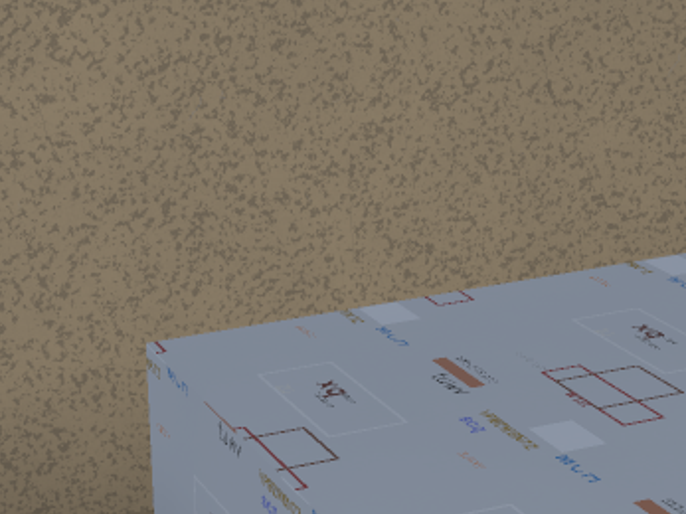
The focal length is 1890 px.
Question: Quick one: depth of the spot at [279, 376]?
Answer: The camera is 0.322 metres from the spot at [279, 376].

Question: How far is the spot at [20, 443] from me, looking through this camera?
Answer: Looks like 0.387 metres.

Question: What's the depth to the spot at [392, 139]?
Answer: About 0.403 metres.

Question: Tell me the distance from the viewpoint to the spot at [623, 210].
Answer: The depth is 0.434 metres.

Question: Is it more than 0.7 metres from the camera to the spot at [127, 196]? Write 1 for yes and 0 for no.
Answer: 0

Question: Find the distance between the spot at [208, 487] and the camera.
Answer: About 0.317 metres.

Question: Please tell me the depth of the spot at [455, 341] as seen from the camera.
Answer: Close to 0.337 metres.

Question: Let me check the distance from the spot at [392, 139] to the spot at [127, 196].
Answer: Somewhere around 0.060 metres.

